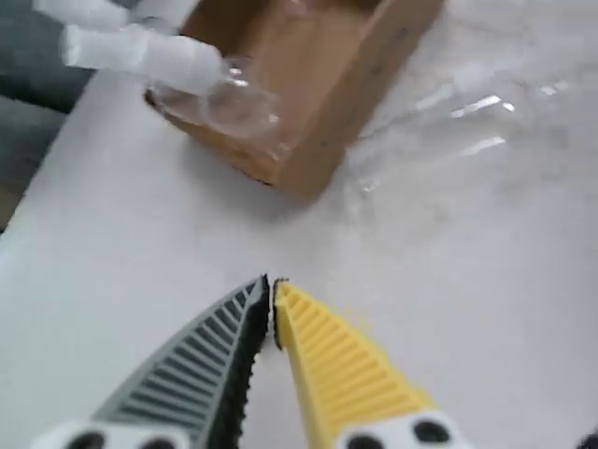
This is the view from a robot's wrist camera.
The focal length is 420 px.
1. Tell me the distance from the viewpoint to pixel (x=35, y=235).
Roughly 51 centimeters.
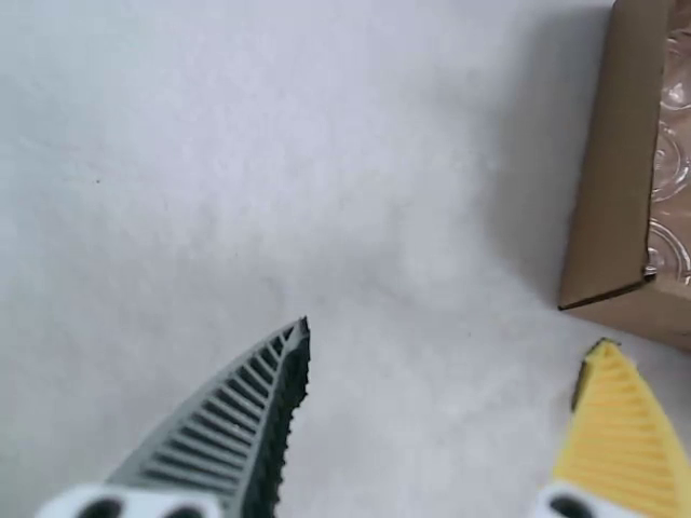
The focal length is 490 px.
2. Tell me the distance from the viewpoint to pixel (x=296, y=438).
Roughly 17 centimeters.
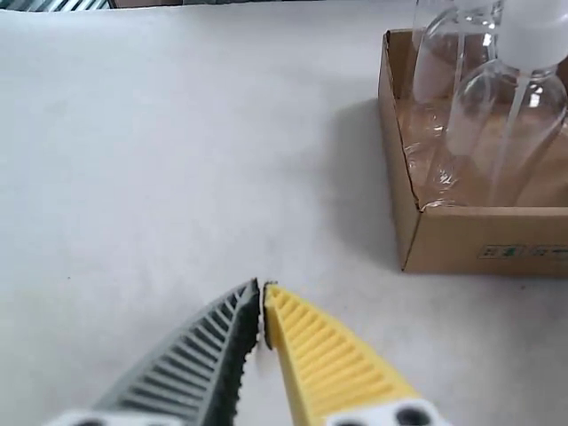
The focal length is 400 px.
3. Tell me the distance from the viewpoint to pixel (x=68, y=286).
Roughly 22 centimeters.
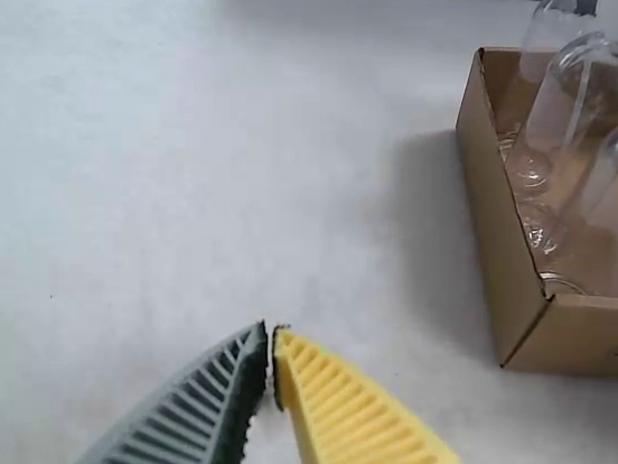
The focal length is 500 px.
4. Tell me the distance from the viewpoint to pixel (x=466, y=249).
Roughly 27 centimeters.
